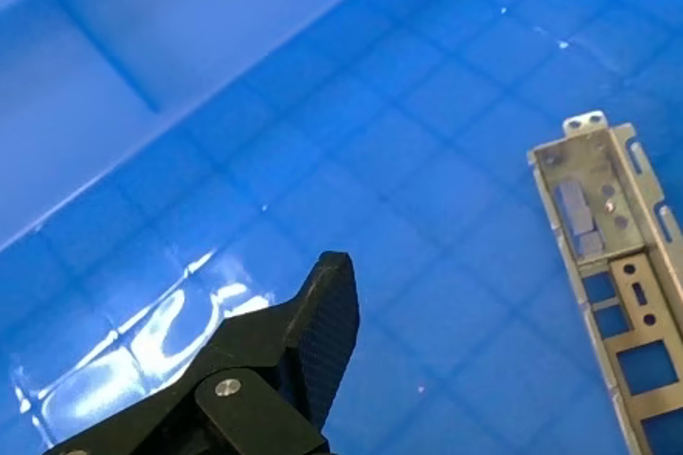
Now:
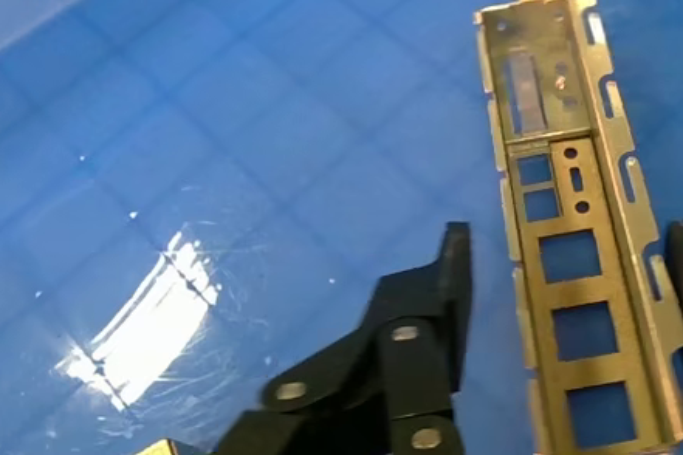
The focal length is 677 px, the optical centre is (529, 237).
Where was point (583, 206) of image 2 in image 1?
[650, 319]
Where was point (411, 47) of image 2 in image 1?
[481, 165]
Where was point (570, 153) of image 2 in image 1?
[629, 270]
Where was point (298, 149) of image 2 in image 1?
[383, 263]
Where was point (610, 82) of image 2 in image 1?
[664, 208]
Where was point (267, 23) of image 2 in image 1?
[350, 143]
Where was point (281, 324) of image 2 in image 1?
[375, 430]
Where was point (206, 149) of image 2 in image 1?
[301, 262]
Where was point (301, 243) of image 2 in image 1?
[390, 353]
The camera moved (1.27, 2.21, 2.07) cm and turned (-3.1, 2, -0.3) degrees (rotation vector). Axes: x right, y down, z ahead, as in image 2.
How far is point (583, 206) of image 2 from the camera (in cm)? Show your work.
Same point in image 1: (650, 319)
Lens distortion: small
Corrected for the turn = (650, 319) rotated by (3.1, -2, 0.3) degrees = (625, 282)
Parallax in y = 282 - 206 = 76 px
Pixels from centre = 282 - 237 = 45 px
Depth = (focal length · move down - pixels from centre · move ahead) / parallax = (677 · 2.21 - 45 · 2.07) / 76 = (1496.17 - 93.15) / 76 = 1403.02 / 76 = 18.5 cm
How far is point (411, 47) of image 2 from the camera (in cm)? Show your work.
Same point in image 1: (481, 165)
Lens distortion: small
Corrected for the turn = (481, 165) rotated by (3.1, -2, 0.3) degrees = (457, 127)
Parallax in y = 127 - 47 = 80 px
Pixels from centre = 127 - 237 = -110 px
Depth = (focal length · move down - pixels from centre · move ahead) / parallax = (677 · 2.21 - (-110) · 2.07) / 80 = (1496.17 - (-227.7)) / 80 = 1723.87 / 80 = 21.5 cm
